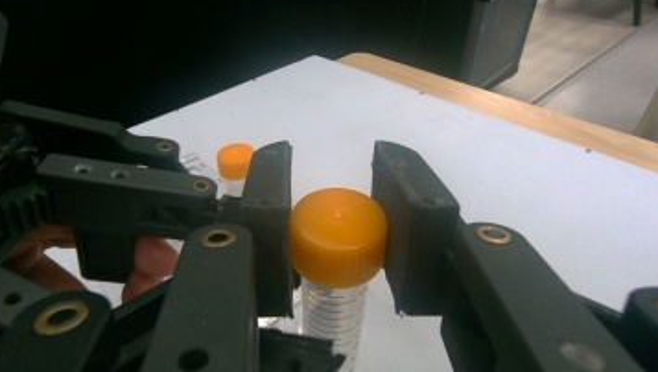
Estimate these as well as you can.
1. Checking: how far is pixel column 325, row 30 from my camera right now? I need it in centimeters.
147.2cm
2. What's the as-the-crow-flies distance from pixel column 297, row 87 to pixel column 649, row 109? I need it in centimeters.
140.1cm
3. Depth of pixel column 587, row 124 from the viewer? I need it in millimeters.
503mm
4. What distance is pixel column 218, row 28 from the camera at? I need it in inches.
42.2in
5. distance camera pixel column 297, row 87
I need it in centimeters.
55.2cm
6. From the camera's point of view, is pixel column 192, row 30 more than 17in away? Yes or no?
yes
